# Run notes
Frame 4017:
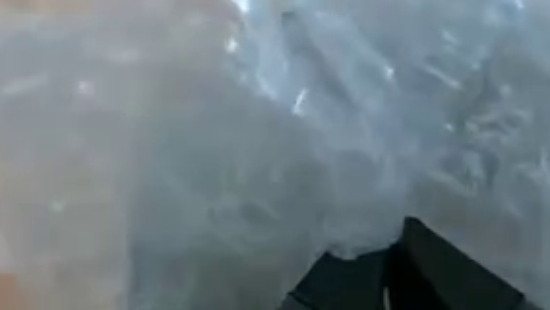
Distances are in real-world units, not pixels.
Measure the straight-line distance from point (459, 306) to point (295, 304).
roughly 1.9cm

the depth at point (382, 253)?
roughly 8.8cm

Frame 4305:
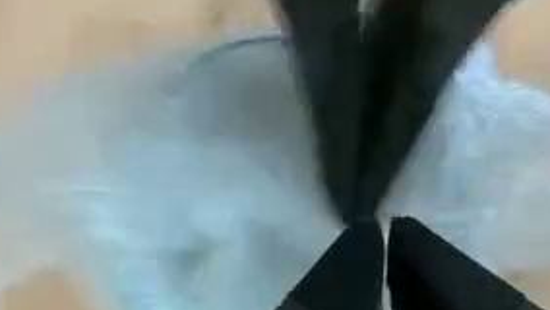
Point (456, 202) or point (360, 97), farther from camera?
point (456, 202)

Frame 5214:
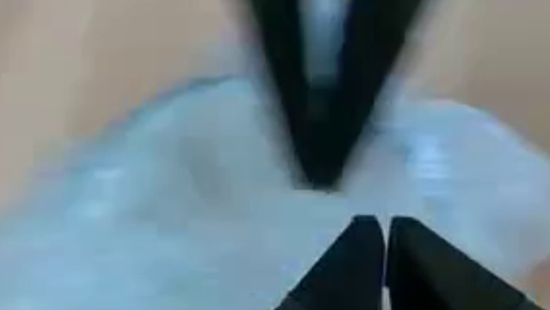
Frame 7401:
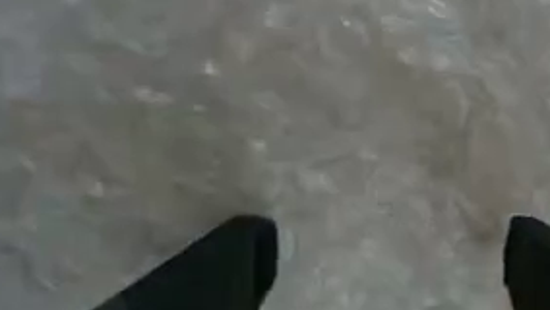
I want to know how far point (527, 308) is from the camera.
roughly 9.3cm

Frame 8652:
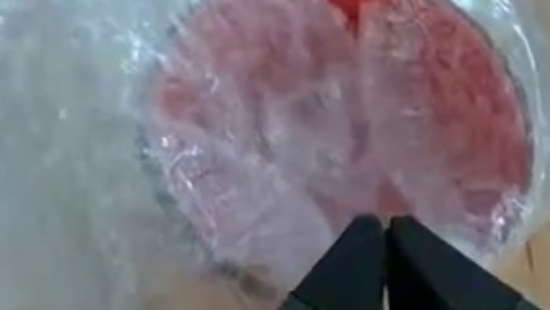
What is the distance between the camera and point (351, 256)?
roughly 8.6cm

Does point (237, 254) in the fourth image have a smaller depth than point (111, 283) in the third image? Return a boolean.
true

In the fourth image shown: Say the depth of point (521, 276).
roughly 9.6cm

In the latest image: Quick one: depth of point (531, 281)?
roughly 22.1cm

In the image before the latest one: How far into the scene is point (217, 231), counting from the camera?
roughly 9.7cm

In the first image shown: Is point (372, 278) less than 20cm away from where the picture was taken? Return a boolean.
true

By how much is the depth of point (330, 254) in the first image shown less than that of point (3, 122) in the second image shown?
15.7cm

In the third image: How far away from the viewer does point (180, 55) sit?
roughly 21.5cm

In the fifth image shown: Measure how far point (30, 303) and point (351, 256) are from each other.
roughly 14.7cm

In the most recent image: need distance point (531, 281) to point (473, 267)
roughly 15.9cm

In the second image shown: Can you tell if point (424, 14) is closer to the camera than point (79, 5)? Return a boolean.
true

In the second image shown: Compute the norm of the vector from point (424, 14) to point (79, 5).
roughly 17.4cm

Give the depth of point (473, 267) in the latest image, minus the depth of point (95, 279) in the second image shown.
-14.7cm

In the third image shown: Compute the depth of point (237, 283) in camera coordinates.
roughly 20.4cm

